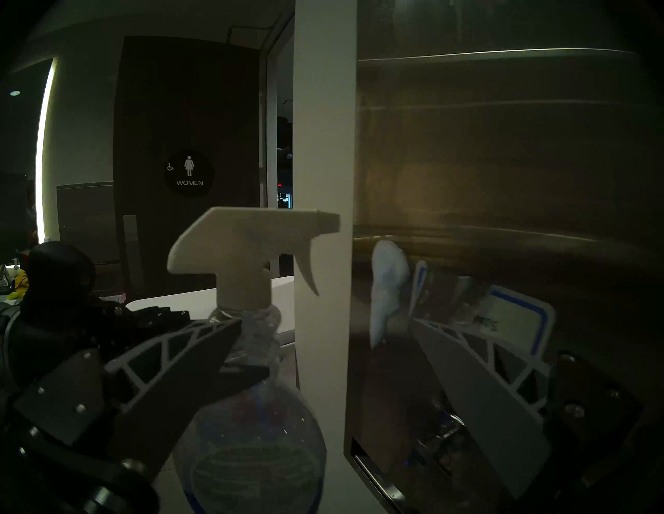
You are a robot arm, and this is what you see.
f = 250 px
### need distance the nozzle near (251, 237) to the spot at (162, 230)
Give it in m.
1.653 m.

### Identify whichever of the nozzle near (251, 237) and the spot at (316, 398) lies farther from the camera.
The spot at (316, 398).

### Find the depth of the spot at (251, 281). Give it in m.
0.155 m.

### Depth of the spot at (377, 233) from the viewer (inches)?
7.9 in.

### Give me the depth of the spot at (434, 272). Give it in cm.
15.6 cm.

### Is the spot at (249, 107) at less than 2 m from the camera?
Yep.

